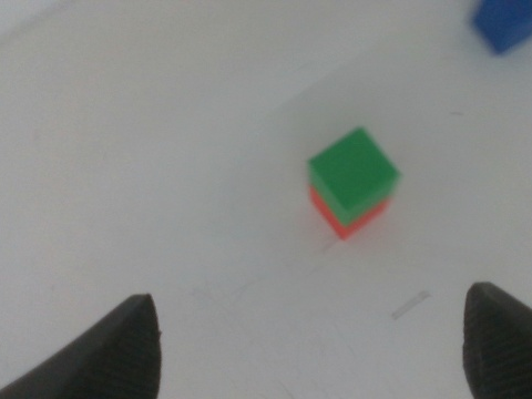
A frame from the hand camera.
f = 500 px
Query: What forward distance along the tool axis separates the fingertips from the blue cube located at (508, 20)?
Options: 84 centimetres | 181 centimetres | 18 centimetres | 39 centimetres
Result: 39 centimetres
Query: Lining up with the blue cube located at (508, 20) — what's the left/right and up/down move for the gripper?
Options: right 19 centimetres, then down 6 centimetres | left 19 centimetres, then down 6 centimetres | left 19 centimetres, then up 6 centimetres | right 19 centimetres, then up 6 centimetres
Result: right 19 centimetres, then up 6 centimetres
